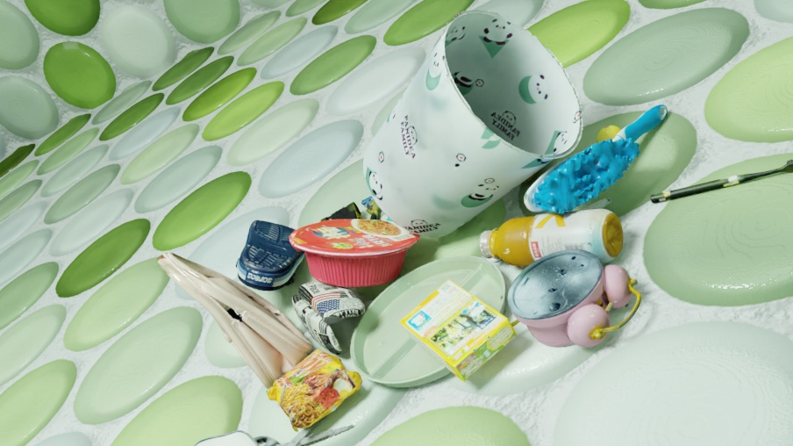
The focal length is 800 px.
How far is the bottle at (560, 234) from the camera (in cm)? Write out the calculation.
Endpoints: (478, 242), (623, 234)
True span: about 18.7 cm
Span in pixels = sqrt((623 - 478)^2 + (242 - 234)^2) = 145 px
Distance = focal length * true span / span in pixels = 800 * 18.7 / 145 = 103.2 cm
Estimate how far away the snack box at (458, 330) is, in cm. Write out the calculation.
Endpoints: (427, 296), (492, 357)
True span: about 10.8 cm
Span in pixels = sqrt((492 - 427)^2 + (357 - 296)^2) = 89 px
Distance = focal length * true span / span in pixels = 800 * 10.8 / 89 = 97.1 cm
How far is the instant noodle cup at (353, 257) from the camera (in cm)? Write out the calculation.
Endpoints: (290, 241), (419, 237)
True span: about 19.2 cm
Span in pixels = sqrt((419 - 290)^2 + (241 - 237)^2) = 129 px
Distance = focal length * true span / span in pixels = 800 * 19.2 / 129 = 119.1 cm
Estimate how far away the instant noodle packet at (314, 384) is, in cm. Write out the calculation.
Endpoints: (291, 425), (358, 372)
True span: about 11.2 cm
Span in pixels = sqrt((358 - 291)^2 + (425 - 372)^2) = 85 px
Distance = focal length * true span / span in pixels = 800 * 11.2 / 85 = 105.4 cm
